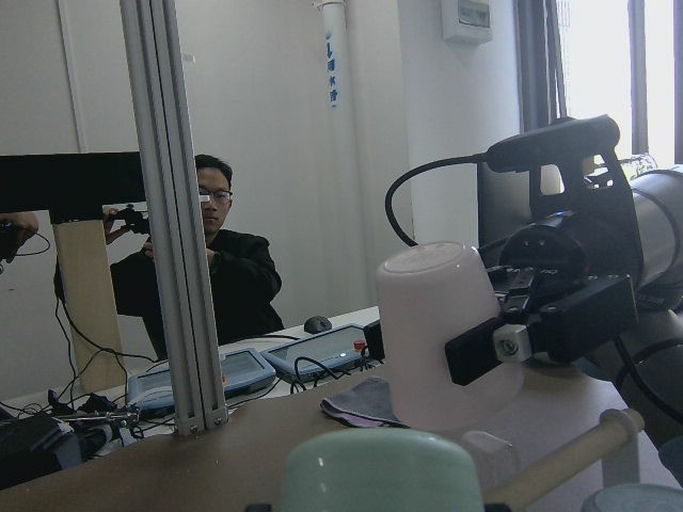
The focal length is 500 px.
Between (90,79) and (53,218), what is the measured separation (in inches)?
59.29

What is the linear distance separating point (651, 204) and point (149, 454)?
0.603 m

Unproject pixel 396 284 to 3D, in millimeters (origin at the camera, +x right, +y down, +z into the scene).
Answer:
(28, 13, 251)

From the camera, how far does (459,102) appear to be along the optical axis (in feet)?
8.745

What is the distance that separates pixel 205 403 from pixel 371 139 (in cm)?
214.6

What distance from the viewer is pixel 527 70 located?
2922mm

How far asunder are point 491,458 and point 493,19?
2992 millimetres

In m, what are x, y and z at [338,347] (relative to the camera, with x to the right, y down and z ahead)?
(-0.008, 0.218, 1.222)

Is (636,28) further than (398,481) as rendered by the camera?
Yes

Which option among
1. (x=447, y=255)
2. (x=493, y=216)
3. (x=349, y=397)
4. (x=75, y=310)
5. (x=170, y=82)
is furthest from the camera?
(x=75, y=310)

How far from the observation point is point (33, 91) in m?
2.183

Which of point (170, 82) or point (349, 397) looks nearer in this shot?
point (170, 82)

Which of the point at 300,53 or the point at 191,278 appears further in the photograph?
the point at 300,53

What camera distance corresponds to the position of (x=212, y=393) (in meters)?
0.675

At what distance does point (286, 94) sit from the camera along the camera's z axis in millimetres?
2780

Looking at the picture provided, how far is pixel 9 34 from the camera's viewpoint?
211.5 centimetres

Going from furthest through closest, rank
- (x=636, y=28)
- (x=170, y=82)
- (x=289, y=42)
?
(x=289, y=42), (x=636, y=28), (x=170, y=82)

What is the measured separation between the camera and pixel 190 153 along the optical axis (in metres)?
0.639

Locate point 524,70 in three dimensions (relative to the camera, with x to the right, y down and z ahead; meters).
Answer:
(1.079, -1.112, 2.932)

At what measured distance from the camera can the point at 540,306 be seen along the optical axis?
246 mm

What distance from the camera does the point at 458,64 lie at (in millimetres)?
2643

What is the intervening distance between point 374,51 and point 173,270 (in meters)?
2.183

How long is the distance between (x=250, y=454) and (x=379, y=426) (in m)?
0.164
